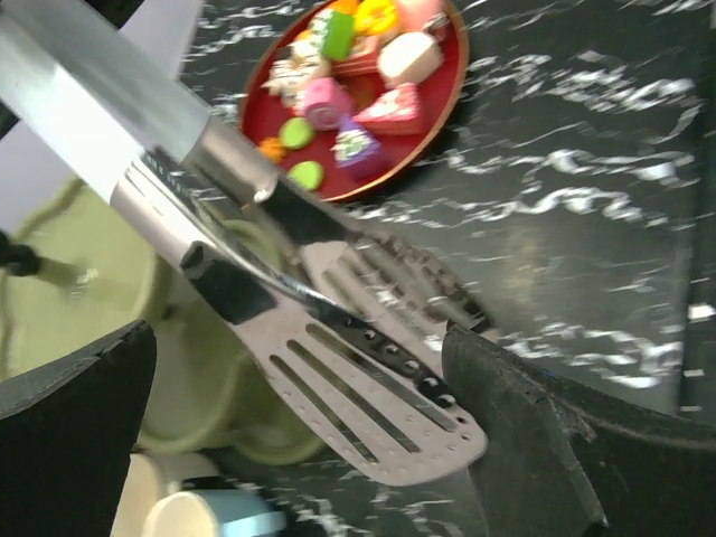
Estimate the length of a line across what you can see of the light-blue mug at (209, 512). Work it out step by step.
Real span ≈ 11.5 cm
Edge pixels: (150, 512), (281, 512)
Span in the image = 281 - 150 = 131 px
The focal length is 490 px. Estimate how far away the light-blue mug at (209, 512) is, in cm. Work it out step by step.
Distance from the camera = focal length × real span / span in the image = 490 × 11.5 / 131 = 43.0 cm
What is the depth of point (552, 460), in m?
0.083
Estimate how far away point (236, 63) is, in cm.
74.5
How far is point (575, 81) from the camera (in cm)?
46.6
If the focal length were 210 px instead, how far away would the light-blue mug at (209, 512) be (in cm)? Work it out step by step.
Distance from the camera = focal length × real span / span in the image = 210 × 11.5 / 131 = 18.4 cm
